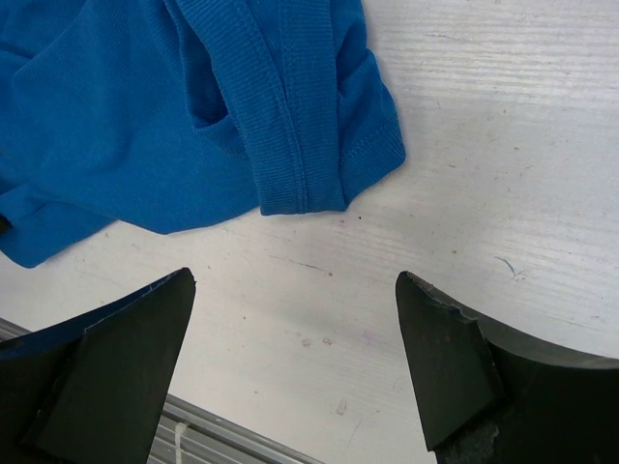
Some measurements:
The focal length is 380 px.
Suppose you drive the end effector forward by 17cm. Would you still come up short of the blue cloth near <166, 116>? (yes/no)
No

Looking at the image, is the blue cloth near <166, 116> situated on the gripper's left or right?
Left

